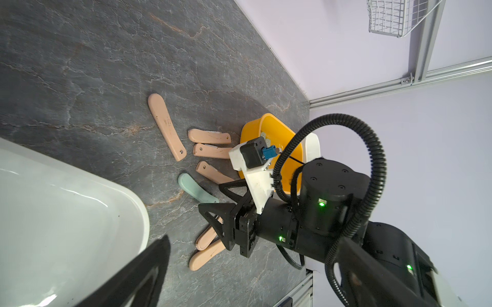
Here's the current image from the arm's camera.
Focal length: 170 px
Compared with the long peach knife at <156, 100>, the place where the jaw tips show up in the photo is lower.
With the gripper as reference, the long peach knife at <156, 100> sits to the left.
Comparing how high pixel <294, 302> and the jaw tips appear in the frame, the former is lower.
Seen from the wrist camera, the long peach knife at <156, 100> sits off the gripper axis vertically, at 4 centimeters up.
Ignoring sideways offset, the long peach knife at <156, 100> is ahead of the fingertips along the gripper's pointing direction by 19 centimeters.
